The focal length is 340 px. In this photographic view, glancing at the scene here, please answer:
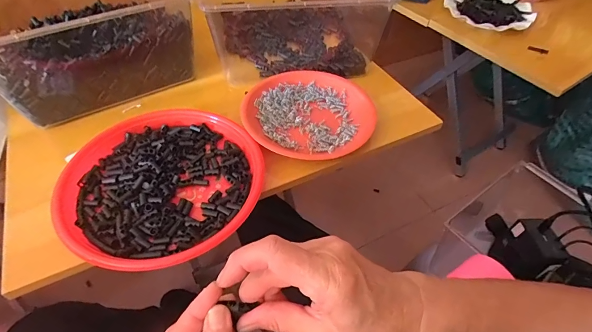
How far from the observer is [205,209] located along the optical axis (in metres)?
0.406

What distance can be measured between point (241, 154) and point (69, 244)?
21.8 cm

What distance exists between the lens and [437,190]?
3.542ft

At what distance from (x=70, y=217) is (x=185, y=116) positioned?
0.632ft

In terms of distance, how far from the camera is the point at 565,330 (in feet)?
0.876

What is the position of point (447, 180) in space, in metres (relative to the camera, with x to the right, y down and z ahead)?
(0.480, 0.045, 1.076)

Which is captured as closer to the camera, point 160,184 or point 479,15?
point 160,184

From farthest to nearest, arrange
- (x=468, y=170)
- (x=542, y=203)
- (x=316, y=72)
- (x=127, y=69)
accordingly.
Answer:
1. (x=468, y=170)
2. (x=542, y=203)
3. (x=316, y=72)
4. (x=127, y=69)

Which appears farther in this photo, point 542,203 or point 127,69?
point 542,203

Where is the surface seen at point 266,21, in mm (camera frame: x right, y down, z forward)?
(-60, -291, 684)

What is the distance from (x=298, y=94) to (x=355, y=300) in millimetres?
396

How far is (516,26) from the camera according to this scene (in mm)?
685

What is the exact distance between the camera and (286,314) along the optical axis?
23.3cm

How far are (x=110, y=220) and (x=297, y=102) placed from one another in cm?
31.0

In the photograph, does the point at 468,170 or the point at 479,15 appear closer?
the point at 479,15

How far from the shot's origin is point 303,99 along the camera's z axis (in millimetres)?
548

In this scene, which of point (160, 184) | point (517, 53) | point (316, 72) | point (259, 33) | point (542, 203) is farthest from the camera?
point (542, 203)

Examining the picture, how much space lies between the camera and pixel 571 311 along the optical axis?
273 mm

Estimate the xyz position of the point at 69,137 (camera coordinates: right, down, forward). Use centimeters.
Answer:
(-32.5, -4.1, 48.8)

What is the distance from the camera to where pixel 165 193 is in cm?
40.5

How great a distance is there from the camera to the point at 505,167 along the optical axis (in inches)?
41.76

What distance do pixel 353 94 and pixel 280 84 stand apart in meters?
0.120

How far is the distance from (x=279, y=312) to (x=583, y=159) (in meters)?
0.970
